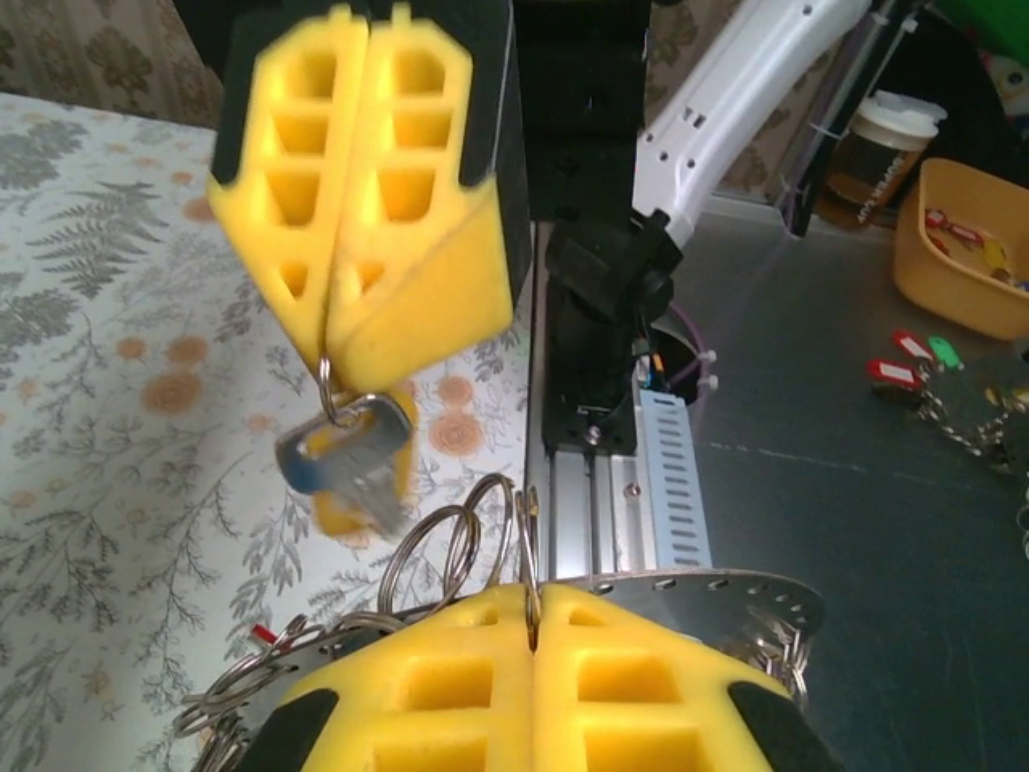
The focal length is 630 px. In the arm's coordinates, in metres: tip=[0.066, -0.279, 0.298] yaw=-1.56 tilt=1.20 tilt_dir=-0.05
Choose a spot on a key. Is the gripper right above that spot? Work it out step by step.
Key: at (344, 459)
Going straight down, the gripper lands: below the picture
Error right in the picture: about -0.034 m
Error up in the picture: about 0.029 m
Picture right, in the arm's axes = (cos(yaw), sin(yaw)) = (cos(-1.56), sin(-1.56)) = (0.011, -1.000)
Picture up, in the arm's axes = (-sin(yaw), cos(yaw)) = (1.000, 0.011)
Move = error right * picture right + error up * picture up = -0.034 * (0.011, -1.000) + 0.029 * (1.000, 0.011) = (0.029, 0.034) m
Goal = tip + move = (0.066, -0.279) + (0.029, 0.034) = (0.095, -0.245) m
Length of the move = sqrt(0.029^2 + 0.034^2) = 0.045 m
Lined up (within 0.02 m)? 0.045 >= 0.02, so no
